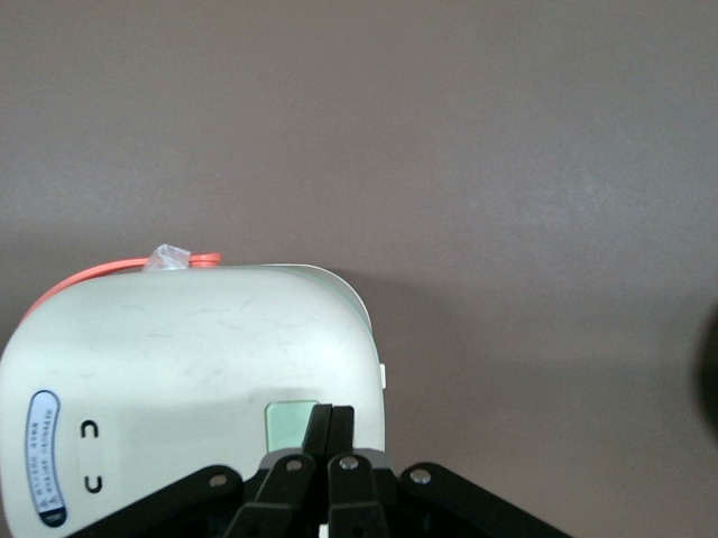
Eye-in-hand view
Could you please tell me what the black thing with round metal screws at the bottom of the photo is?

A robotic gripper.

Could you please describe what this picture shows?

A black gripper is in front of a rounded, pale device-like object with a green patch and a reddish-orange strip along its top, against a plain brownish-grey background.

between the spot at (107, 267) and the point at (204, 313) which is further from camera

My answer is the spot at (107, 267).

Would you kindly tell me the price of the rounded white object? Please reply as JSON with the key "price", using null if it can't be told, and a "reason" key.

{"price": null, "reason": "The price can't be told from the photo."}

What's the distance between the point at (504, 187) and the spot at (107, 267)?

The distance is about 0.298 m.

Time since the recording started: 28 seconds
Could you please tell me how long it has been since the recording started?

28 seconds.

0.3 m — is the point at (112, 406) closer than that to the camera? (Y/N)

Y.

